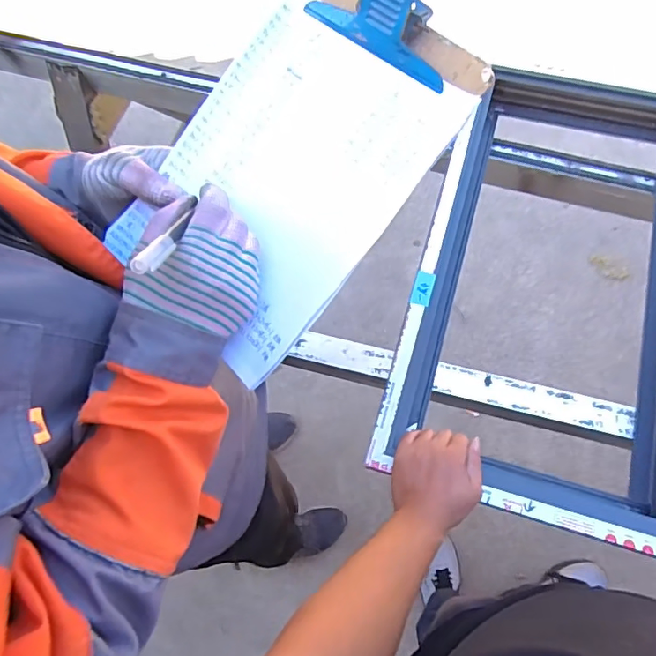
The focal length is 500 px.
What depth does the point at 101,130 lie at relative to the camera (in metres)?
1.14

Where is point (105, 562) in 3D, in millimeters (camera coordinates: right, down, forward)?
(-141, 149, 336)

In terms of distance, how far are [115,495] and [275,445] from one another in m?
1.12

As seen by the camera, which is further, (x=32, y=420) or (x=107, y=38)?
(x=107, y=38)

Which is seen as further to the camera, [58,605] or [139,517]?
[139,517]

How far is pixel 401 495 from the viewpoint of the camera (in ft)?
1.95

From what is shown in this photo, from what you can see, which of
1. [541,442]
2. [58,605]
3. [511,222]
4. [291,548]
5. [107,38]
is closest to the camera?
[58,605]

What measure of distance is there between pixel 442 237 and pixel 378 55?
358mm

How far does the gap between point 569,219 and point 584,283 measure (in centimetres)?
26.8

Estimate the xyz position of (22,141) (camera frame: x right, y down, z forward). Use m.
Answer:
(-1.212, -0.746, 2.021)

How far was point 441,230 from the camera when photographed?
0.73m

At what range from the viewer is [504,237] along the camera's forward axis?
5.278ft

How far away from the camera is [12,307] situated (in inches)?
12.86

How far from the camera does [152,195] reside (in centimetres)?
43.8

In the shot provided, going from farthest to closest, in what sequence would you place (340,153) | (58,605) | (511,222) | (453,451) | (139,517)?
(511,222) > (453,451) > (340,153) > (139,517) > (58,605)

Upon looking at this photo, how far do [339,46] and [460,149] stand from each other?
0.40 meters

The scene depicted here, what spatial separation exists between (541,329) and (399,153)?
1235 millimetres

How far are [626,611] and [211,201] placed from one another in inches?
15.82

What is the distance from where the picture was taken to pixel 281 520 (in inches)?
31.11

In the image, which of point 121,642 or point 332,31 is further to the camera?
point 332,31

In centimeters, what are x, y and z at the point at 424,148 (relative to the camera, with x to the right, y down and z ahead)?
(7.8, -14.4, 38.7)

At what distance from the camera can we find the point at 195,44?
84.33 inches

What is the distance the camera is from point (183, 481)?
375 millimetres
